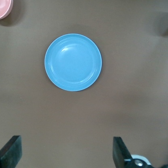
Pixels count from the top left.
Q: I'm the arm. In my wrist camera, how far is the blue plate at pixel column 73, row 62 above or below where I'm pointing?
A: Offset is 9.0 cm up.
Q: How far must I push the gripper forward so the fingertips line up with the blue plate at pixel column 73, row 62?
A: Roughly 40.8 cm.
